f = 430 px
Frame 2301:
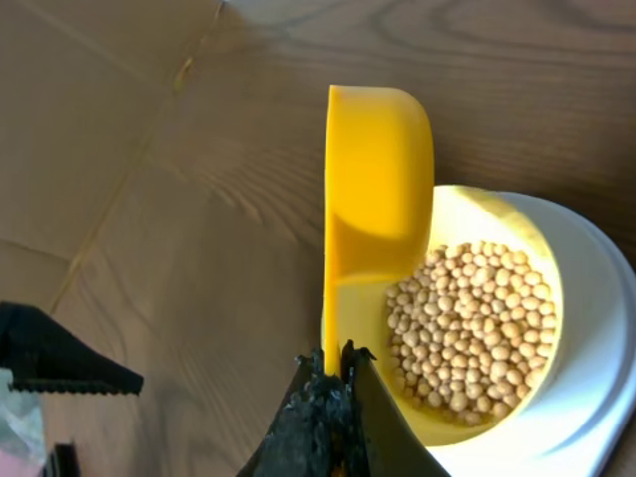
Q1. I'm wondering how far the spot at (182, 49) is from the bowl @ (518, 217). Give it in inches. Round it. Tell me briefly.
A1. Estimated: 33 in.

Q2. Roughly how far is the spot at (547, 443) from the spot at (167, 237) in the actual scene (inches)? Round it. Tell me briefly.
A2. approx 21 in

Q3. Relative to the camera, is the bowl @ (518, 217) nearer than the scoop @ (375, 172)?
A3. no

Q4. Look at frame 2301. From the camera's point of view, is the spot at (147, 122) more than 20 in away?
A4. yes

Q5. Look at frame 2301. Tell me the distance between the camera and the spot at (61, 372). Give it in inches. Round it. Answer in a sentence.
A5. It's roughly 10 in from the lens.

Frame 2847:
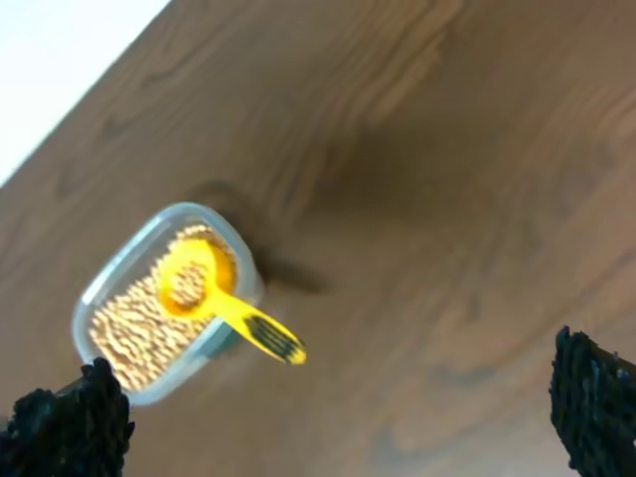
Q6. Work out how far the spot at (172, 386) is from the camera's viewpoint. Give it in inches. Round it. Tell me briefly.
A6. Roughly 13 in from the viewpoint.

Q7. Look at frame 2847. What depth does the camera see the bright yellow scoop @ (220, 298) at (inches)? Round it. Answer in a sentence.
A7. I'd estimate 13 in.

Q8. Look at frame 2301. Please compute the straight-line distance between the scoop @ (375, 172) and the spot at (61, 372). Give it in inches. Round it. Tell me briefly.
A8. approx 10 in

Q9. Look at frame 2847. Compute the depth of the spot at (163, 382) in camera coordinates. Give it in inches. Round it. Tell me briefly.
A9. 13 in.

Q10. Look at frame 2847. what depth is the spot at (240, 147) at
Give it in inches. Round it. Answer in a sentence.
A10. I'd estimate 18 in.

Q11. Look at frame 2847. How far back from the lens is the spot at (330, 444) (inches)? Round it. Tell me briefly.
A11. 13 in.

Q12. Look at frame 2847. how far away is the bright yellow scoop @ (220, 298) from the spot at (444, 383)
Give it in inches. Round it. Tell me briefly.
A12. About 7 in.

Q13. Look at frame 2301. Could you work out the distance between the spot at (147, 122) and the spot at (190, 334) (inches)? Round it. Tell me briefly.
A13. Close to 21 in.

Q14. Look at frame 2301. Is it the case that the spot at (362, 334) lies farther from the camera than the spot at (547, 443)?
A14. yes

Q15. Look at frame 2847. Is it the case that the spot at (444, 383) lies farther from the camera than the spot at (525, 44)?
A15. no

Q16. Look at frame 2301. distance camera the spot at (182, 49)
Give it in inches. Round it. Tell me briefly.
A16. Somewhere near 33 in.

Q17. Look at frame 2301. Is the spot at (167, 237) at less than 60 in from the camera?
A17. yes

